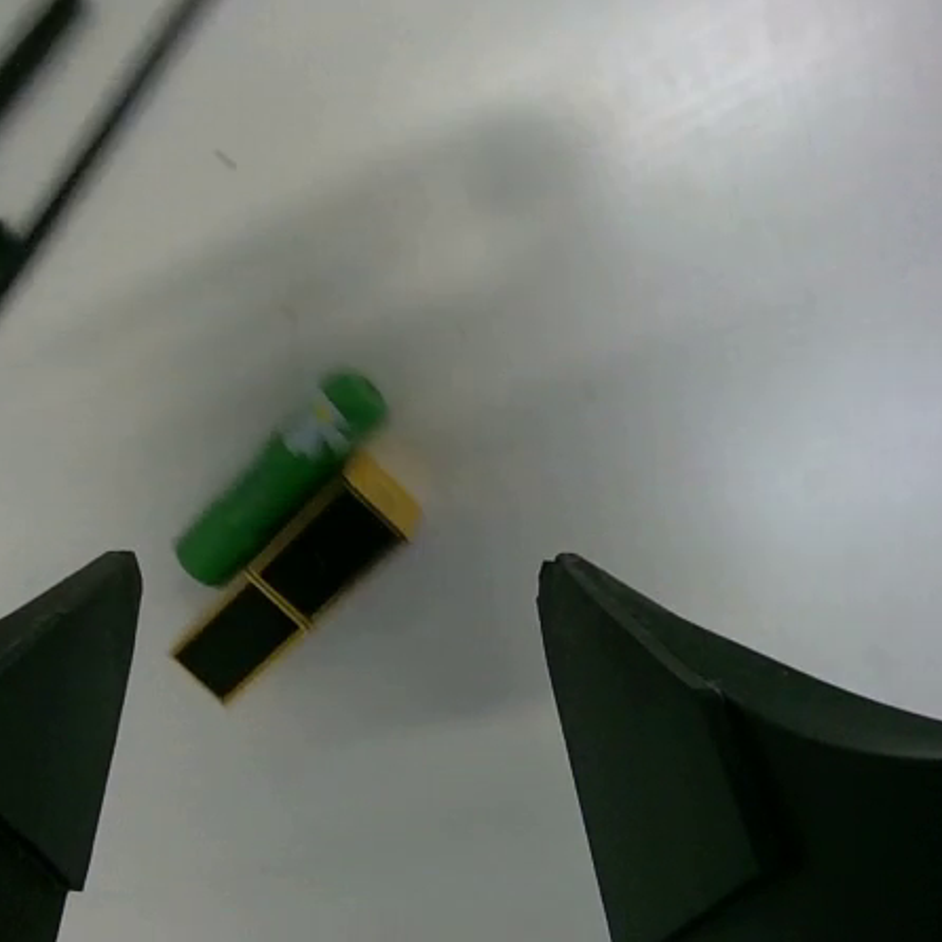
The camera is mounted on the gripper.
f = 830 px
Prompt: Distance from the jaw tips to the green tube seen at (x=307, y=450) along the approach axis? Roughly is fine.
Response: 2 inches

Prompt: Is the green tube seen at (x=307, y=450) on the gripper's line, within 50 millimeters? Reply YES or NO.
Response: YES

